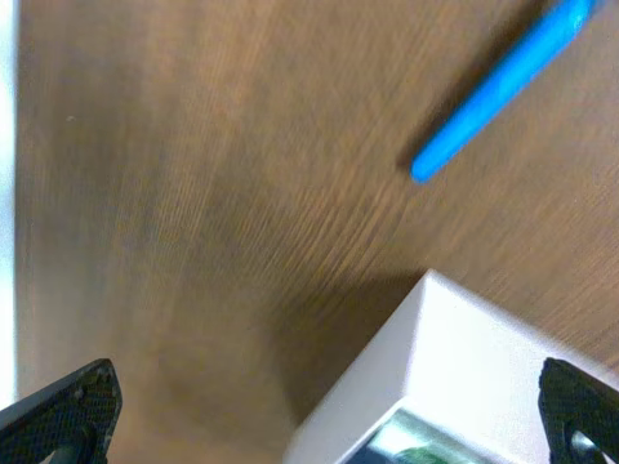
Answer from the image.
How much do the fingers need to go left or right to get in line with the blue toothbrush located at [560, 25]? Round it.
About 9 cm to the right.

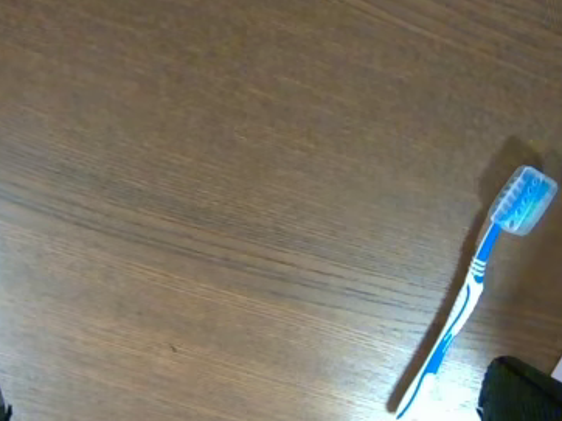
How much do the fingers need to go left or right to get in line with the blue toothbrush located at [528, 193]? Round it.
About 15 cm to the right.

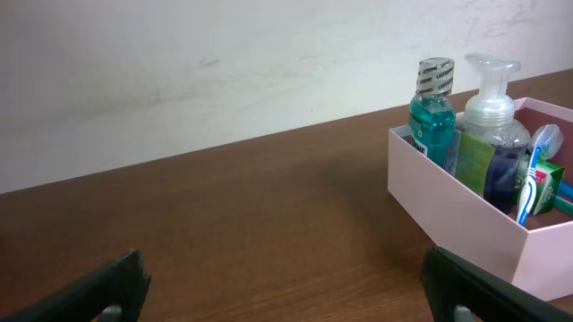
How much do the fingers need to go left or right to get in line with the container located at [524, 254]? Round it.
About 16 cm to the right.

